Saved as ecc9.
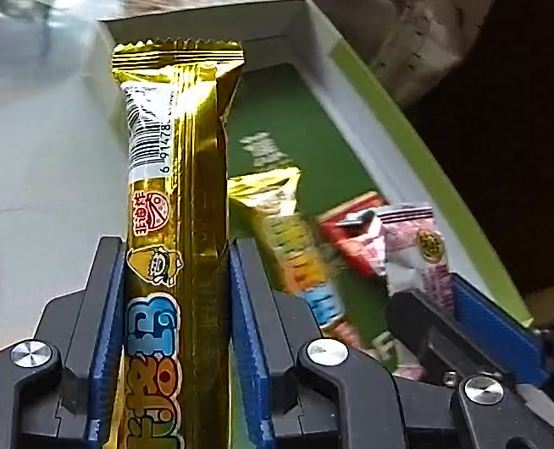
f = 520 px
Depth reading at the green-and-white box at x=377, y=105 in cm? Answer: 30.0
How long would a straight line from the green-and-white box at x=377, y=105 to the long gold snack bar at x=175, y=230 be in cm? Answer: 21.7
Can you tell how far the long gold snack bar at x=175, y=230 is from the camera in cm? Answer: 11.2
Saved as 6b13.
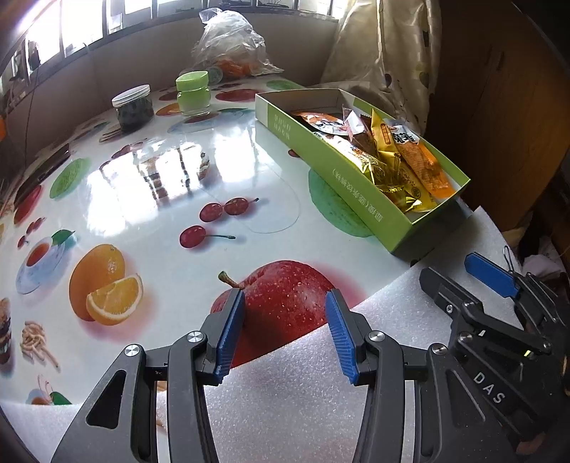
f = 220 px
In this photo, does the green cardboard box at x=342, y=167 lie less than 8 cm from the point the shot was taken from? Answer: Nope.
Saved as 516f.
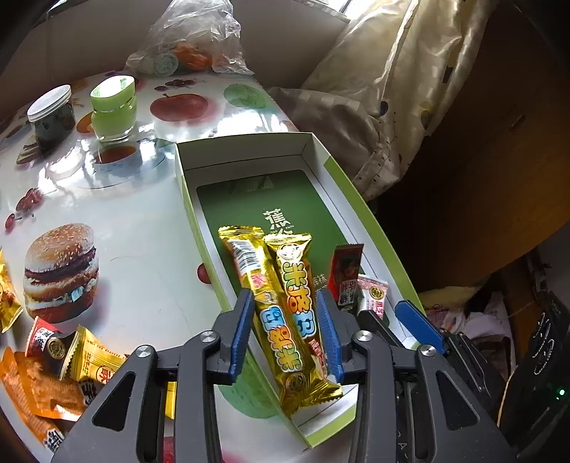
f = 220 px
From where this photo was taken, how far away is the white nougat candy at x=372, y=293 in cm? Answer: 17.1
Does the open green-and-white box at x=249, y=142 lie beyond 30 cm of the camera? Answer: Nope.
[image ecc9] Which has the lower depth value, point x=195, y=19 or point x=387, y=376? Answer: point x=387, y=376
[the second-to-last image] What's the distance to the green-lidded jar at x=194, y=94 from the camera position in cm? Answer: 25.5
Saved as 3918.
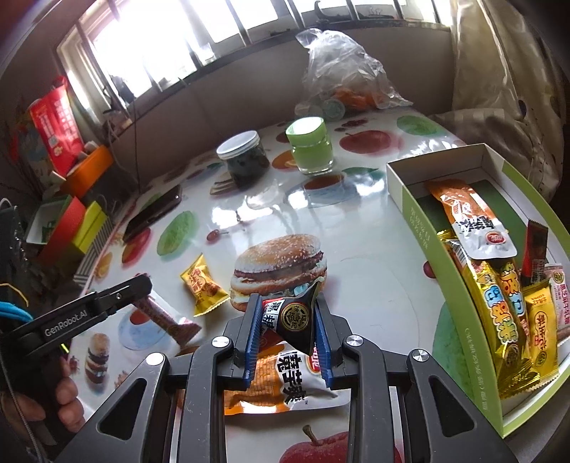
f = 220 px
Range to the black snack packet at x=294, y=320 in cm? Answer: 10.1
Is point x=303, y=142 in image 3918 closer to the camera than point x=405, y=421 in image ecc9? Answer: Nope.
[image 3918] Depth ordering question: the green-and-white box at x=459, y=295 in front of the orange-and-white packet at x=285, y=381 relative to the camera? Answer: Yep.
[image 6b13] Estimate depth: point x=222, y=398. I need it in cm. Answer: 8.9
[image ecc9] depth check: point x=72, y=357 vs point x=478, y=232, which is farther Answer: point x=478, y=232
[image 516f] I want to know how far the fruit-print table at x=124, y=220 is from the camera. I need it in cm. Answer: 14.5
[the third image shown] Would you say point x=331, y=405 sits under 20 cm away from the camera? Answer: Yep.
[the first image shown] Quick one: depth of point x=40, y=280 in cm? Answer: 19.6
